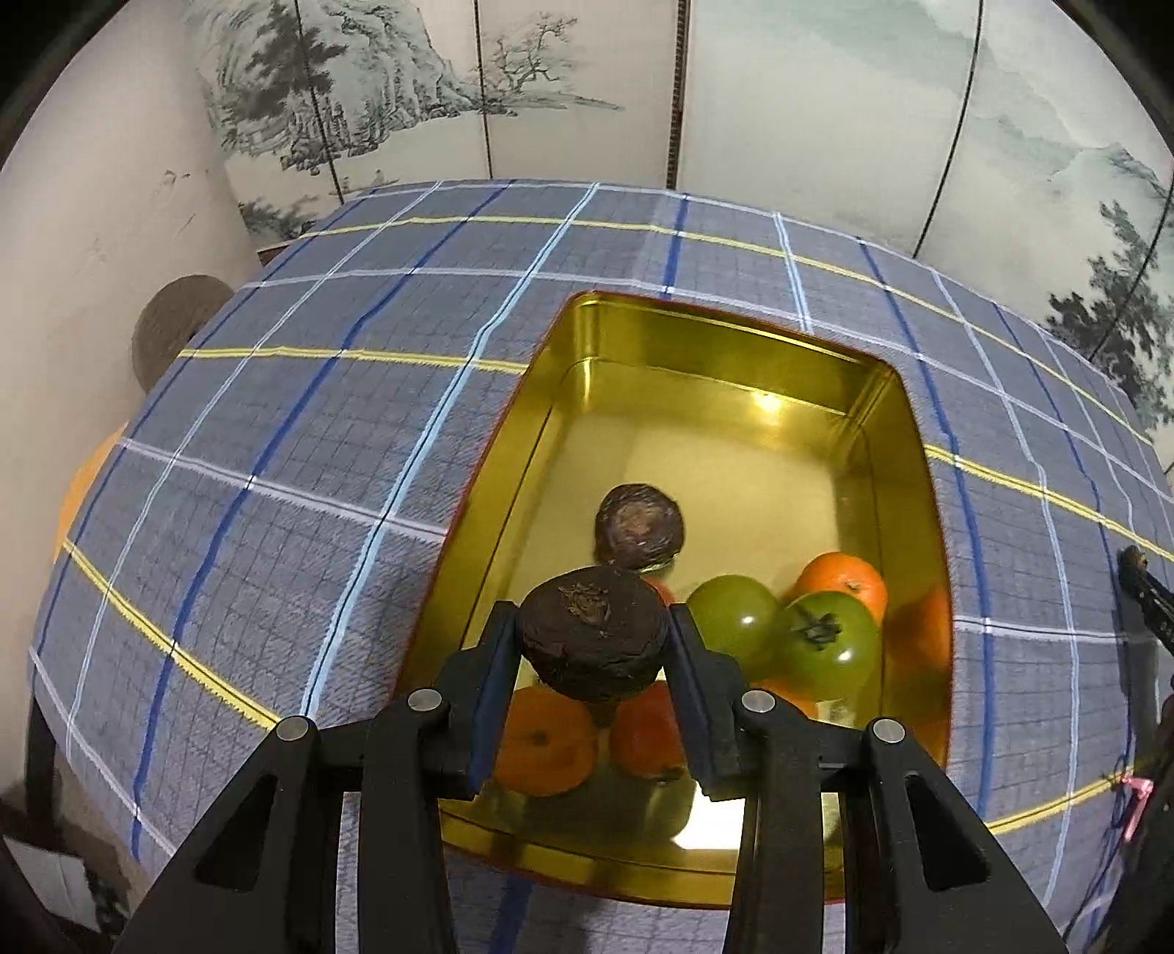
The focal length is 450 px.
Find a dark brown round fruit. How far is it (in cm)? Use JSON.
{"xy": [637, 521], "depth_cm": 17.0}
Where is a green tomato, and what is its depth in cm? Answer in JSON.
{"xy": [825, 647], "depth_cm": 11.1}
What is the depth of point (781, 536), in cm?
19.2
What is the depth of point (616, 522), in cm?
17.1
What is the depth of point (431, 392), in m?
0.241
